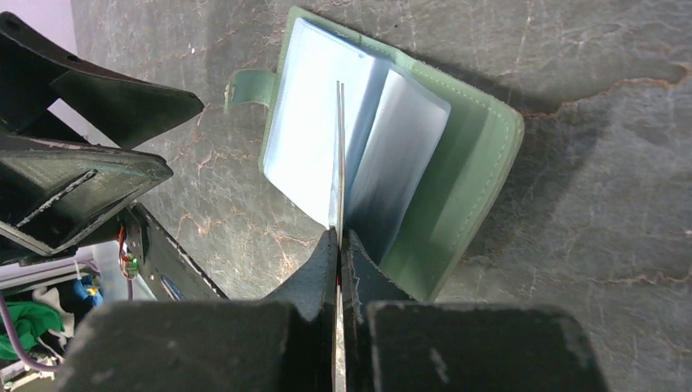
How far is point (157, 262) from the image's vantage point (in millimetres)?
456

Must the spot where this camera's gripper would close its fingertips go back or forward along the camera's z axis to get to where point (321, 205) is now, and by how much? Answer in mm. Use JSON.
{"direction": "forward", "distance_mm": 42}

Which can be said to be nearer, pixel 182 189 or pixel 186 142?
pixel 186 142

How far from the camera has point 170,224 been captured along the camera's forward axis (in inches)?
16.07

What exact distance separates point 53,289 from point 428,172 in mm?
922

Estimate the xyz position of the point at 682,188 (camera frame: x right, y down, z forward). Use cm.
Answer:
(9.6, -0.3, 9.9)

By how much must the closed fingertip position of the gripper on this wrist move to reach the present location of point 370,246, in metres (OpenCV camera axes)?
(0.014, 0.006, 0.016)

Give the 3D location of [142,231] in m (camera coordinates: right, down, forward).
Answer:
(-0.267, 0.045, 0.464)

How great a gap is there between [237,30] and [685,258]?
0.858 ft

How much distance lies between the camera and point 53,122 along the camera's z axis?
0.752 feet

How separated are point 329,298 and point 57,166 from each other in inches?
6.59

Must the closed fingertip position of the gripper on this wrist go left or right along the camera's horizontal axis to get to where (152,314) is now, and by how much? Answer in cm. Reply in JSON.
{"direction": "left", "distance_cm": 1.7}

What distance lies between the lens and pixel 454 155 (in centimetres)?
13.8

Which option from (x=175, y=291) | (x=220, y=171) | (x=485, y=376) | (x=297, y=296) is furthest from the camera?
(x=175, y=291)

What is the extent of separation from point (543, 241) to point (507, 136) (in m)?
0.040

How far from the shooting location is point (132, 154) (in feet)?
0.577

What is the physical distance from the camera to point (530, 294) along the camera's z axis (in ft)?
0.436

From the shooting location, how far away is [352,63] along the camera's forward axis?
16.2 cm

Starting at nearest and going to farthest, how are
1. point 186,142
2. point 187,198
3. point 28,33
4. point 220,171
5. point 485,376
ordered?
1. point 485,376
2. point 28,33
3. point 220,171
4. point 186,142
5. point 187,198

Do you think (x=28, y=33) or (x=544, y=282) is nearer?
(x=544, y=282)

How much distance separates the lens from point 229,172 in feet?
0.933

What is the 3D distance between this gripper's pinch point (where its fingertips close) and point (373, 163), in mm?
37

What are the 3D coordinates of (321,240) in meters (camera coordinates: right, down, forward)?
(-0.008, 0.016, 0.129)

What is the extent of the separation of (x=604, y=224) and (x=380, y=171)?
0.277 feet

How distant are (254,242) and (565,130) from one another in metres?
0.222

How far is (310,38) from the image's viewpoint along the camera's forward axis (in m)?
0.181

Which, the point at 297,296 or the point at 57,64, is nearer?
the point at 297,296
